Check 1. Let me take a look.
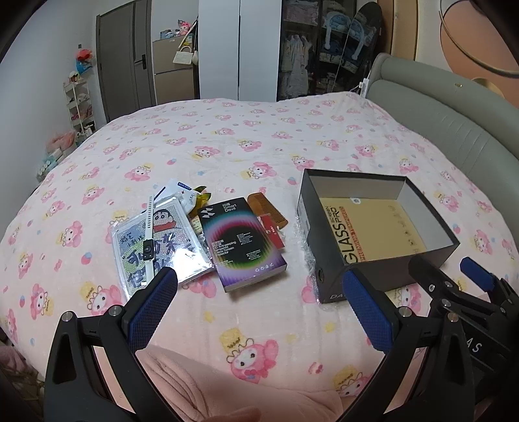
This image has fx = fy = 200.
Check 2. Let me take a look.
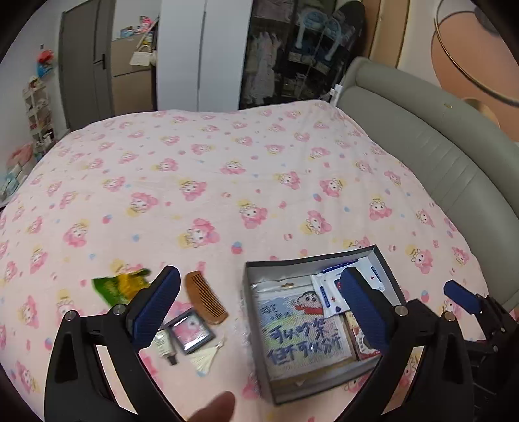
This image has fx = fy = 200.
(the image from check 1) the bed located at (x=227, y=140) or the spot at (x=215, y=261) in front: the spot at (x=215, y=261)
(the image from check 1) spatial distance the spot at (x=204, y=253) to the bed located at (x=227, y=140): 49.7 cm
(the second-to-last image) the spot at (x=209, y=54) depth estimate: 140.0 cm
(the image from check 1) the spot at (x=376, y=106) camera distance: 101.2 cm
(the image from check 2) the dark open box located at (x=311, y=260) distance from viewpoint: 35.9 cm
